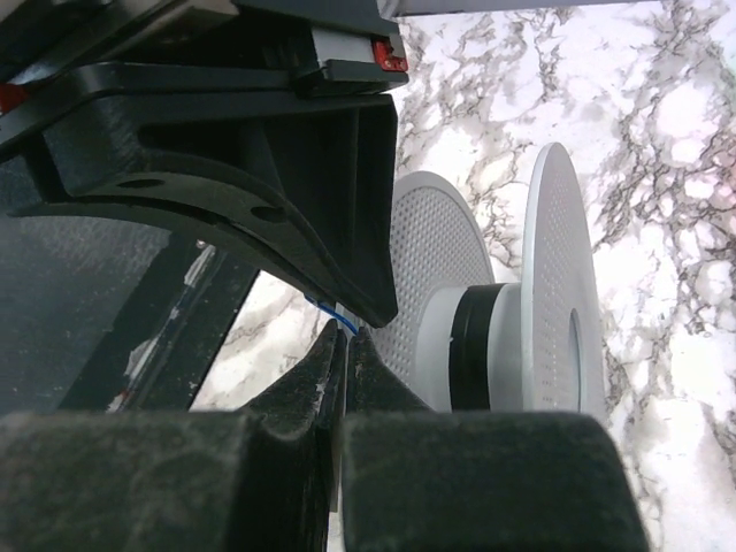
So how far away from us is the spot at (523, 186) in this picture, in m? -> 0.411 metres
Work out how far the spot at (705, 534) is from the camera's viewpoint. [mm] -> 248 millimetres
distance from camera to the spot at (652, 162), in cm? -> 39.3 centimetres
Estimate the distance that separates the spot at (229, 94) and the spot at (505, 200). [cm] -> 35.5 centimetres
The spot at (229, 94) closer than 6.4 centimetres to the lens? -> No
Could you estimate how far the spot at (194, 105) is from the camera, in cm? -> 8.0 centimetres
